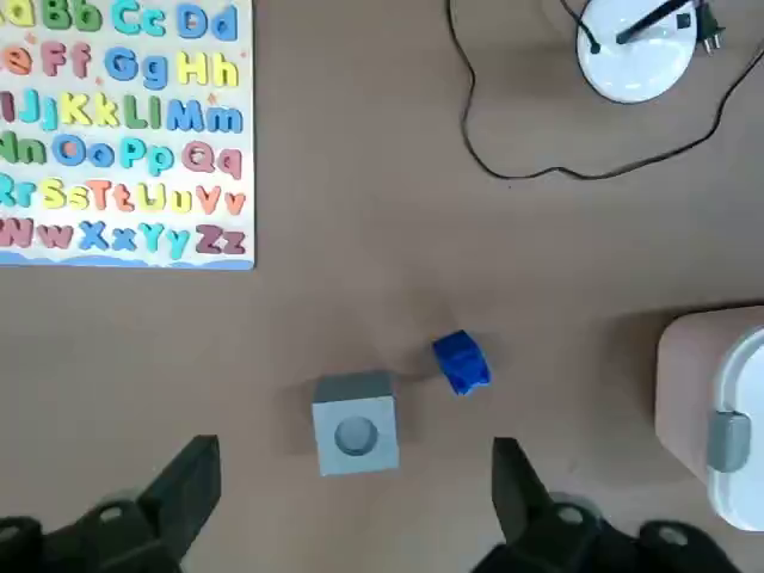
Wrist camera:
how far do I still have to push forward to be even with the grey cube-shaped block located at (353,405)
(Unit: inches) 13.5
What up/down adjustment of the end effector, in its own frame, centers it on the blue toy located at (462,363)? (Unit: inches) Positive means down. 2.9
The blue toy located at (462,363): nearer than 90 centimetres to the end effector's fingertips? yes
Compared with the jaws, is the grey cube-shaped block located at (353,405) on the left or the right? left
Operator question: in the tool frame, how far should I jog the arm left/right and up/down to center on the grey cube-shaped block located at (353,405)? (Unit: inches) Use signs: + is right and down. (-1.2, 4.6)
